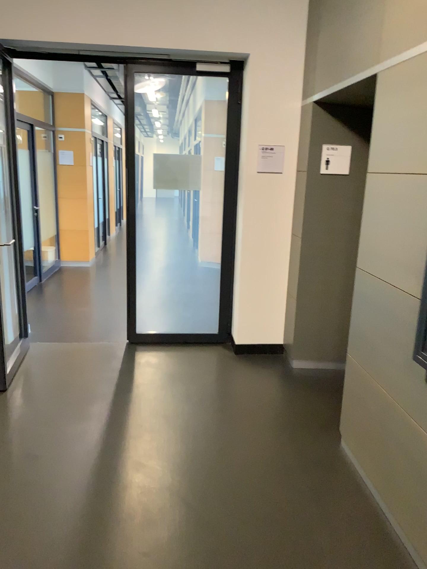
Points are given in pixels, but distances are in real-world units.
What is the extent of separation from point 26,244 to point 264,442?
2665 millimetres

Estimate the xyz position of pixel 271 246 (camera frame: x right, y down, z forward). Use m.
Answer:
(0.49, -0.26, 3.97)

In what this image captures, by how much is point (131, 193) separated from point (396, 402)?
2829mm

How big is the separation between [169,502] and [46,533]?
0.56 m

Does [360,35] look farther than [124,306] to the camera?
No

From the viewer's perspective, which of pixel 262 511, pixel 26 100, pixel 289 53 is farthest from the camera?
pixel 26 100

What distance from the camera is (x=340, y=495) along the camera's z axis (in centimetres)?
238

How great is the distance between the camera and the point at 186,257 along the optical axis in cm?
427

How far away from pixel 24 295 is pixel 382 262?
3.73m

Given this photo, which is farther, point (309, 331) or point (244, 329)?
point (244, 329)

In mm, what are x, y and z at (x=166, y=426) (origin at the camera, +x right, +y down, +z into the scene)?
(-286, 927, 2955)

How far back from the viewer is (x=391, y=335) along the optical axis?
7.21 feet

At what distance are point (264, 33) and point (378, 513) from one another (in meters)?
3.32

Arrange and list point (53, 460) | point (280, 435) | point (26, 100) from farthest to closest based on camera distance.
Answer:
point (26, 100) → point (280, 435) → point (53, 460)

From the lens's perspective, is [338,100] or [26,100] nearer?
[338,100]

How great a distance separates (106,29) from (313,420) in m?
3.18

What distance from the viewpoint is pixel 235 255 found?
13.4 feet

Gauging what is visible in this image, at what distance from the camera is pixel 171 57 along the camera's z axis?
3697mm

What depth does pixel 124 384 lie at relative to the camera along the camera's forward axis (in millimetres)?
3504

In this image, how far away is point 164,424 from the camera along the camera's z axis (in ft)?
9.78

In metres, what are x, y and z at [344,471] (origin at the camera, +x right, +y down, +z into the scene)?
(0.72, 1.05, 2.57)

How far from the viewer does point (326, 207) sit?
3.62 m

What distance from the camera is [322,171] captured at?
11.6 ft
